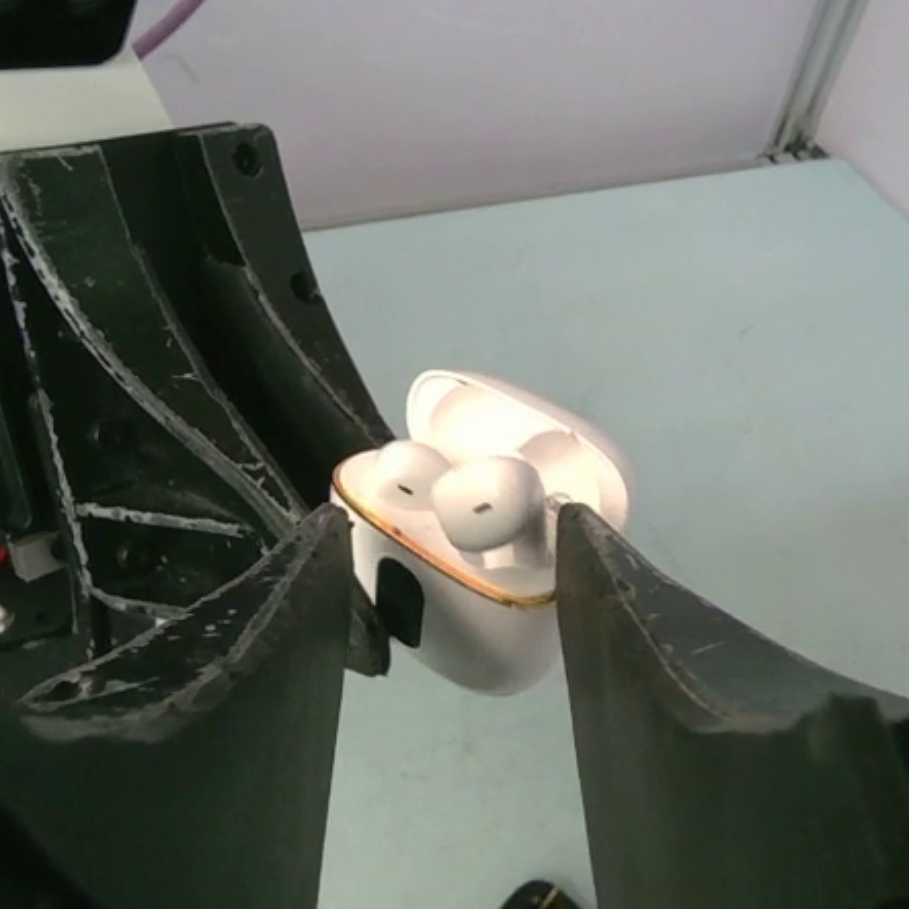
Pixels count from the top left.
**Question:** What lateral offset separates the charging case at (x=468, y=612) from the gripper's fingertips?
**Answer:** Right: 0.3 cm.

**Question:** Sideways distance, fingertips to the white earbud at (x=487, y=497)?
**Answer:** Right: 0.6 cm.

